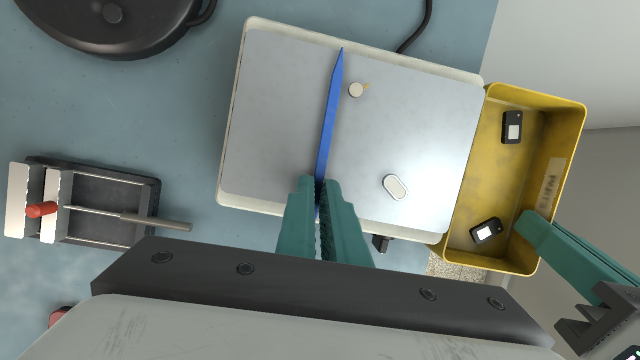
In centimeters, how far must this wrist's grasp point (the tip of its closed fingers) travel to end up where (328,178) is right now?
1.6

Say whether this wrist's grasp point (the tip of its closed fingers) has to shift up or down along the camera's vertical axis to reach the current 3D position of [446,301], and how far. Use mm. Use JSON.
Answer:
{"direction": "down", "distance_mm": 24}

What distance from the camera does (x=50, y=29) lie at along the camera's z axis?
21.5 cm

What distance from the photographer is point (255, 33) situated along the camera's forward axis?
0.18 m

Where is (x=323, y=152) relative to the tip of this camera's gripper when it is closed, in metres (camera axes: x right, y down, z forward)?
(0.005, -0.029, -0.003)

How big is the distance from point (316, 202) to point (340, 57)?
0.345ft

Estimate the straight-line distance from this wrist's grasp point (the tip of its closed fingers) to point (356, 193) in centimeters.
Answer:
3.4

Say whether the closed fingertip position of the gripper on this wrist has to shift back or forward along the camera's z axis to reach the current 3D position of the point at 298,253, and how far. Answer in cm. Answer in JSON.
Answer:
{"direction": "back", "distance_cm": 9.3}

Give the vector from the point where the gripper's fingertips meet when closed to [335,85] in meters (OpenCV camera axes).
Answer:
(0.014, -0.076, -0.007)

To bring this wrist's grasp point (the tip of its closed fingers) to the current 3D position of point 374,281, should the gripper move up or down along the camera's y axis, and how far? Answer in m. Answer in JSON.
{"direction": "down", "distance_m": 0.020}

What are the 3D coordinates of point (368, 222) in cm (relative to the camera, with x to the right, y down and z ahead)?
(4.1, 3.6, 21.4)

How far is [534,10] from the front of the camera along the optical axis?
0.36 meters

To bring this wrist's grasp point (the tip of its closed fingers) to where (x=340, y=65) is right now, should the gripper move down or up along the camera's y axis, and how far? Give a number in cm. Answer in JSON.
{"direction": "up", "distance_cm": 9.0}

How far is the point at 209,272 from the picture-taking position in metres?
0.06

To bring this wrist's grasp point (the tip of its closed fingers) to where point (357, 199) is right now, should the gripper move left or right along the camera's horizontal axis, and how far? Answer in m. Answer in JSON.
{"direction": "right", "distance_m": 0.032}

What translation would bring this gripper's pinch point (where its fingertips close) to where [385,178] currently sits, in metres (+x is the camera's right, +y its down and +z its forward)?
(0.053, -0.010, 0.008)

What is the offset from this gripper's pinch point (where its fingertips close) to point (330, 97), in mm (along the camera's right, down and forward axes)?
(10, -68, -6)

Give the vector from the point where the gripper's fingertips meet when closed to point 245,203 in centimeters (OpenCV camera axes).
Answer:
(-5.8, 1.0, 1.8)
